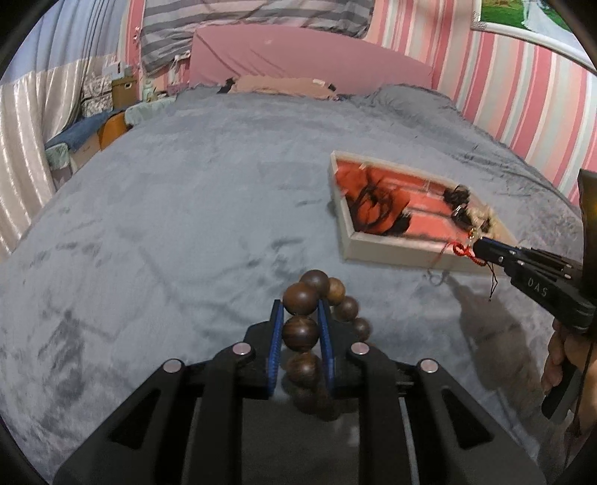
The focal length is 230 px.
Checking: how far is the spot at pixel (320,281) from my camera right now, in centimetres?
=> 14 centimetres
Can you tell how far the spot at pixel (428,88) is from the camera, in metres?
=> 1.40 metres
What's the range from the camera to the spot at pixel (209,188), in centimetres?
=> 31 centimetres
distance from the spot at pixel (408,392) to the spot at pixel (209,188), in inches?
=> 13 inches
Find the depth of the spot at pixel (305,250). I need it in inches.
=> 10 inches
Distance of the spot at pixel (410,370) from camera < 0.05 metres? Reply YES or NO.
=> NO
